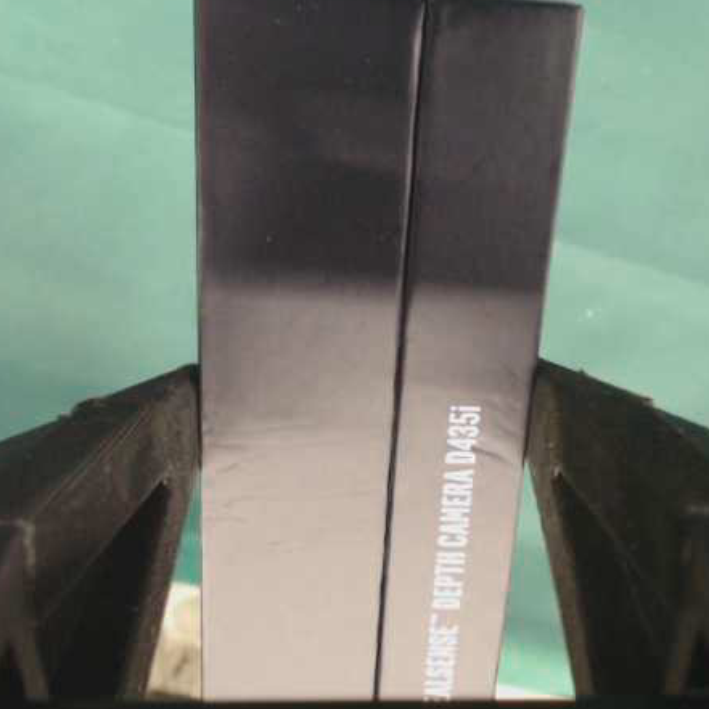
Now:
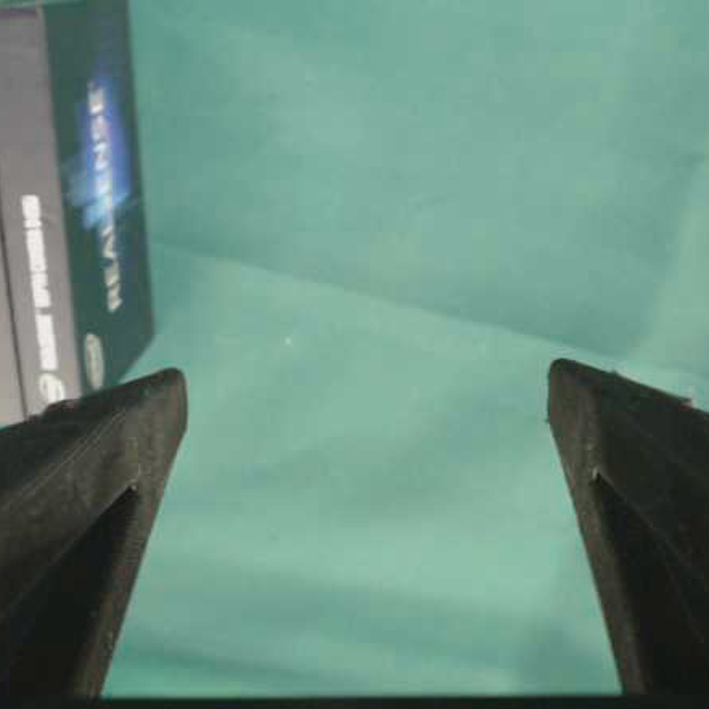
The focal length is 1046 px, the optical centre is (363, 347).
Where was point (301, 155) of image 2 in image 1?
[624, 143]
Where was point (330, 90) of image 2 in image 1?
[659, 86]
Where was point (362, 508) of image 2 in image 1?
hidden
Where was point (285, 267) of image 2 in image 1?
[595, 245]
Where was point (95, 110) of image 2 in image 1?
hidden
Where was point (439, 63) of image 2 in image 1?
out of view
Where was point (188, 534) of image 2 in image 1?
hidden
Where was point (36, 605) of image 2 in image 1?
on the gripper
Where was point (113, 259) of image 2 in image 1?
hidden
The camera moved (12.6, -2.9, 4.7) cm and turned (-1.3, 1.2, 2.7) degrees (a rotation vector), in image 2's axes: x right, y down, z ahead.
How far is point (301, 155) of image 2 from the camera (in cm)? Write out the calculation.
In image 1: (624, 143)
Lens distortion: small
With the camera's turn undone = (624, 143) rotated by (1.3, -1.2, -2.7) degrees = (592, 108)
Parallax in x = 592 - 301 = 291 px
Pixels from centre = 592 - 363 = 229 px
Depth = (focal length * move right - pixels from centre * move ahead) / parallax = (1046 * 12.6 - 229 * 4.7) / 291 = (13179.6 - 1076.3) / 291 = 12103.3 / 291 = 41.6 cm
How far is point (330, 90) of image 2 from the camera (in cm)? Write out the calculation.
In image 1: (659, 86)
Lens distortion: small
With the camera's turn undone = (659, 86) rotated by (1.3, -1.2, -2.7) degrees = (624, 49)
Parallax in x = 624 - 330 = 294 px
Pixels from centre = 624 - 363 = 261 px
Depth = (focal length * move right - pixels from centre * move ahead) / parallax = (1046 * 12.6 - 261 * 4.7) / 294 = (13179.6 - 1226.7) / 294 = 11952.9 / 294 = 40.7 cm
